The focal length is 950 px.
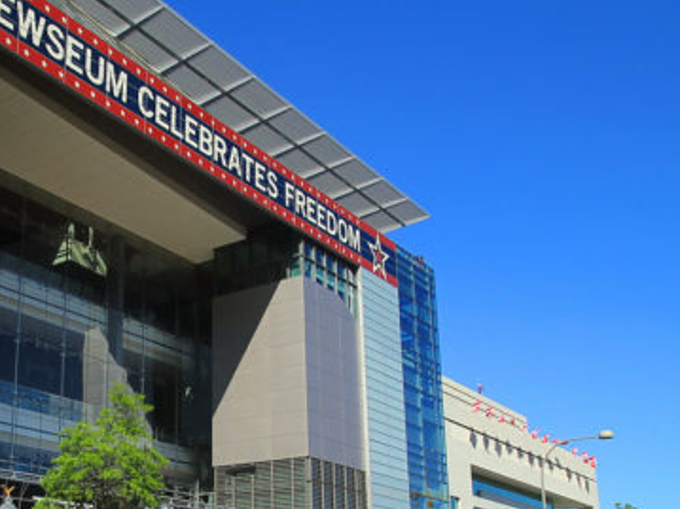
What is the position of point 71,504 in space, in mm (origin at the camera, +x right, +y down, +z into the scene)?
(-7696, 7215, 26104)

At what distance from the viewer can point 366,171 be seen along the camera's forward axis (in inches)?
2148

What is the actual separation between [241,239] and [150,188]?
8705 mm

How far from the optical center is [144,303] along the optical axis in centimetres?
4931

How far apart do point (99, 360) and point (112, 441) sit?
1785 centimetres

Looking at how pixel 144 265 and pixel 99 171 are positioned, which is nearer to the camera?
pixel 99 171

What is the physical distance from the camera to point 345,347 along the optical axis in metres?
52.1

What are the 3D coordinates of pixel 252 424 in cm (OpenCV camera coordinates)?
(-455, 883, 4888)

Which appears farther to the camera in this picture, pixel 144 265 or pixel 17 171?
pixel 144 265

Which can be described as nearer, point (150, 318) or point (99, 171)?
point (99, 171)

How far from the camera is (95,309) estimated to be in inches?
1761

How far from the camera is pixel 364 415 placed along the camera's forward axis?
5250 cm

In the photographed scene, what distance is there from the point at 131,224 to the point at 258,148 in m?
7.35

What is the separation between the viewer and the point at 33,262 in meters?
41.2

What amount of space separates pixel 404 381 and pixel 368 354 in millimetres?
5408

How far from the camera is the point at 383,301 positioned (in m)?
57.5

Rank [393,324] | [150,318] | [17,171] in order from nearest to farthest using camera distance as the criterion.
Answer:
[17,171] < [150,318] < [393,324]

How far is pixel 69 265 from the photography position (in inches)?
1721

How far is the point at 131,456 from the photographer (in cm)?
2626

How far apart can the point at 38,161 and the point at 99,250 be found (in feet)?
24.4

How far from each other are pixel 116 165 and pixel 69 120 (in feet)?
13.9

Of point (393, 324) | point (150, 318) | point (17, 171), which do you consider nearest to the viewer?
point (17, 171)

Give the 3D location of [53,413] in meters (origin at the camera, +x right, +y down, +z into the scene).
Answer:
(-12.53, 6.99, 40.04)
